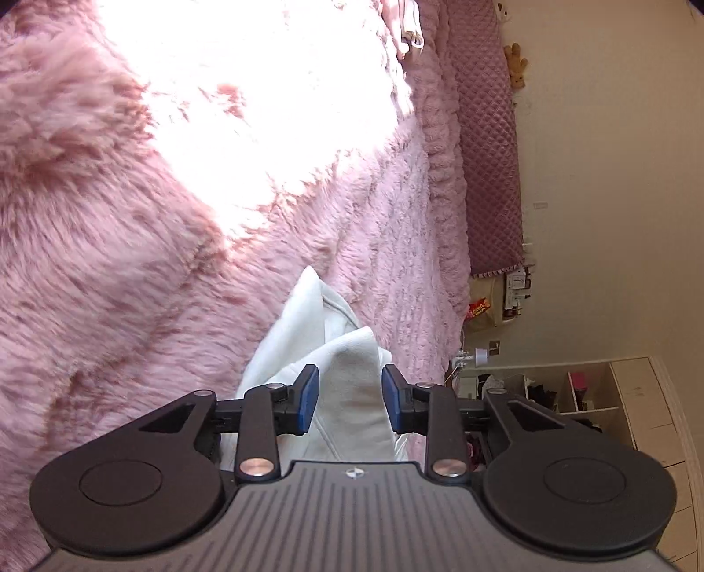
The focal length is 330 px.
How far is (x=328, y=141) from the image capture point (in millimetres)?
272

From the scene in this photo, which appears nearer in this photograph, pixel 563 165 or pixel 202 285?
pixel 202 285

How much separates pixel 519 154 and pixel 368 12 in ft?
5.778

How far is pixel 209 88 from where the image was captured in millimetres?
128

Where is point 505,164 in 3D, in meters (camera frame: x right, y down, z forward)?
(0.889, -0.745, 1.677)

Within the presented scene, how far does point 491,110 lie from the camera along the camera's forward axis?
1.518 m

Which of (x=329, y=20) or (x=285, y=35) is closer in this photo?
(x=285, y=35)

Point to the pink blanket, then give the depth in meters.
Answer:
(110, 264), 0.089 meters

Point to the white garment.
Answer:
(308,335)

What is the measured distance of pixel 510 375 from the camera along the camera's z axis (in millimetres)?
2806

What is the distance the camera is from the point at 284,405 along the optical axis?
0.100m

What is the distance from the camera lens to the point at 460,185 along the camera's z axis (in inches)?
65.28

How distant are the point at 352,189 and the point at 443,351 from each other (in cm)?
110.1

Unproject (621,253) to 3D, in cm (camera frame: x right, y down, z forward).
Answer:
(205.5, -30.0, 188.6)

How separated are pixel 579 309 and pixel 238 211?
2855 mm

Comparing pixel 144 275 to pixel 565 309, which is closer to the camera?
pixel 144 275

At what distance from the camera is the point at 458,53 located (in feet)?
4.451

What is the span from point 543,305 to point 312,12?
2.661 meters

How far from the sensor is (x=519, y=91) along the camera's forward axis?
1.595 m
